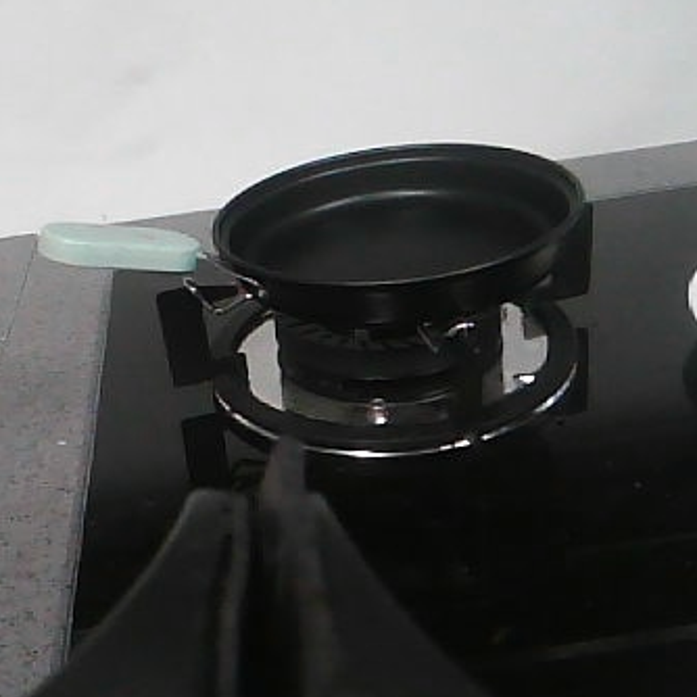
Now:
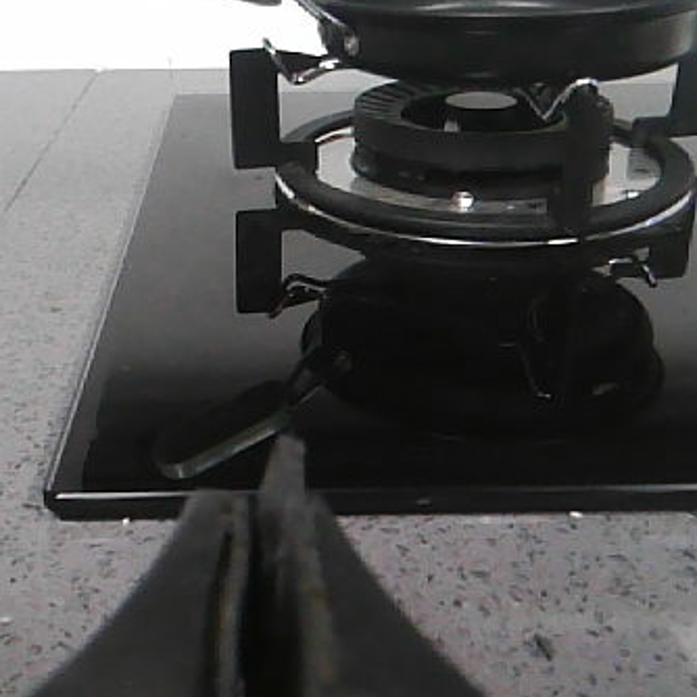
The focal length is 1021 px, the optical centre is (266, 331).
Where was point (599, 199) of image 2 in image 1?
[495, 389]
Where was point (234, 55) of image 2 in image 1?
[162, 298]
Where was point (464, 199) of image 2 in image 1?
[378, 405]
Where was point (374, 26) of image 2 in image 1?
[283, 286]
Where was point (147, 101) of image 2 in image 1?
[86, 278]
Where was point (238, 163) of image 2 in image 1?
[177, 381]
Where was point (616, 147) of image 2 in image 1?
[510, 310]
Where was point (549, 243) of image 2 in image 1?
[453, 446]
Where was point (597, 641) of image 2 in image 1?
out of view
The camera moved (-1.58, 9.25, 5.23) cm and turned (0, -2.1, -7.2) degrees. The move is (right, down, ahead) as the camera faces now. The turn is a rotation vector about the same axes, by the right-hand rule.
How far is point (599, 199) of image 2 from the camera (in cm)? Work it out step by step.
Same point in image 1: (495, 389)
Lens distortion: small
Without the rotation = (495, 389) rotated by (0, 2.1, 7.2) degrees = (525, 420)
Shift in y = 420 − 199 = 221 px
Pixels from centre = 420 − 331 = 89 px
Depth = (focal length × move down − pixels from centre × move ahead) / shift = (1021 × 9.25 − 89 × 5.23) / 221 = (9444.25 − 465.47) / 221 = 8978.78 / 221 = 40.6 cm
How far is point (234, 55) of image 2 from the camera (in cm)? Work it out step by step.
Same point in image 1: (162, 298)
Lens distortion: small
Without the rotation = (162, 298) rotated by (0, 2.1, 7.2) degrees = (205, 288)
Shift in y = 288 − 55 = 233 px
Pixels from centre = 288 − 331 = -43 px
Depth = (focal length × move down − pixels from centre × move ahead) / shift = (1021 × 9.25 − (-43) × 5.23) / 233 = (9444.25 − (-224.89)) / 233 = 9669.14 / 233 = 41.5 cm
